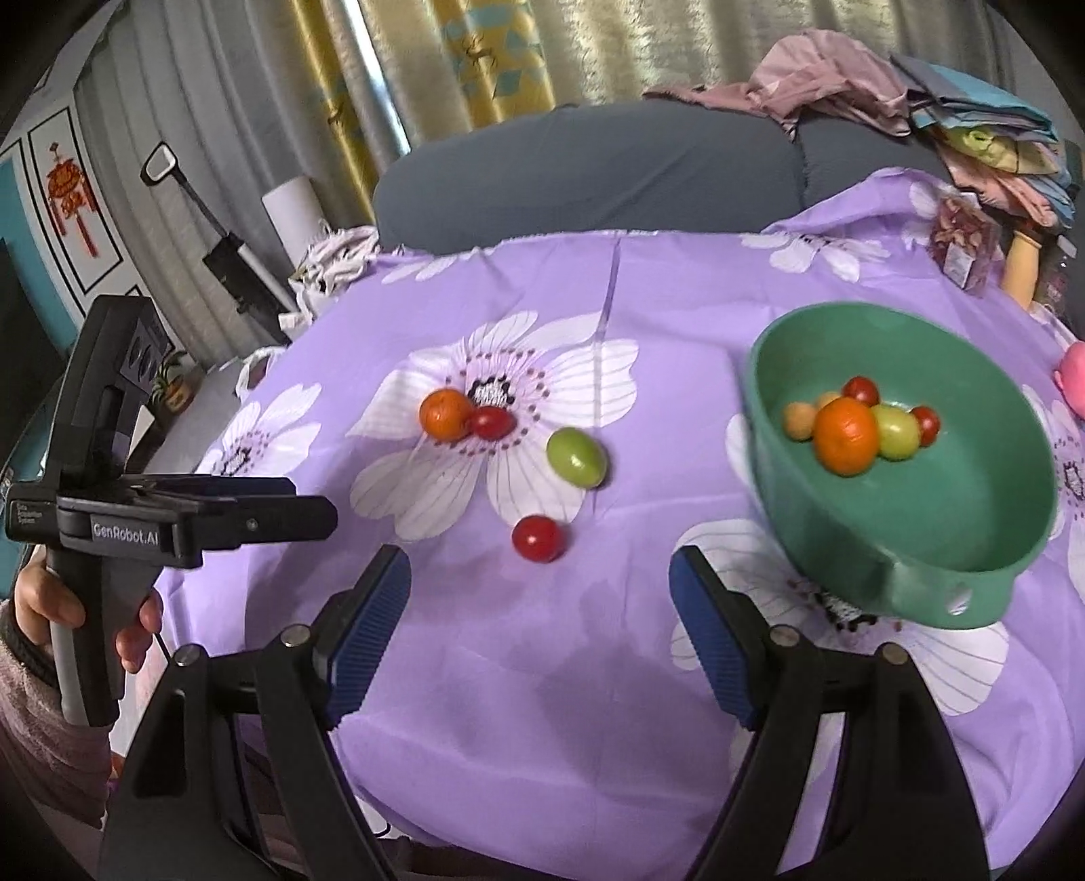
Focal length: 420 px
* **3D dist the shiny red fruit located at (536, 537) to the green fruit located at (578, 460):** 0.053 m
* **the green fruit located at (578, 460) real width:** 0.041 m
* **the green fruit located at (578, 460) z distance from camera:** 0.244 m
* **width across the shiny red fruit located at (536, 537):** 0.029 m
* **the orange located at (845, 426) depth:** 0.191 m
